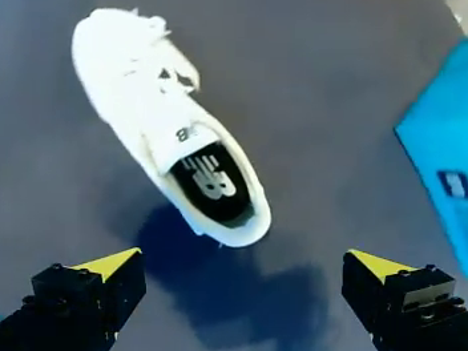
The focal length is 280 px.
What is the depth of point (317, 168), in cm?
34.3
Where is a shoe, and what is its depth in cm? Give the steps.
Position in the image: (138, 81)
Edges: (131, 155), (202, 108)
Span in pixels = √((202 - 131)² + (155 - 108)²) = 85 px
Physical span ≈ 7.1 cm
Distance = focal length × physical span / span in pixels = 280 × 7.1 / 85 = 23.4 cm
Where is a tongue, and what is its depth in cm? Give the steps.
Position in the image: (182, 141)
Edges: (153, 157), (203, 126)
Span in pixels = √((203 - 153)² + (157 - 126)²) = 59 px
Physical span ≈ 4.6 cm
Distance = focal length × physical span / span in pixels = 280 × 4.6 / 59 = 21.8 cm
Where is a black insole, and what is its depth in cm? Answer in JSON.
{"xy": [209, 177], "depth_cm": 27.9}
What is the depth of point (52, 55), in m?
0.279
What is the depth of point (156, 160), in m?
0.207
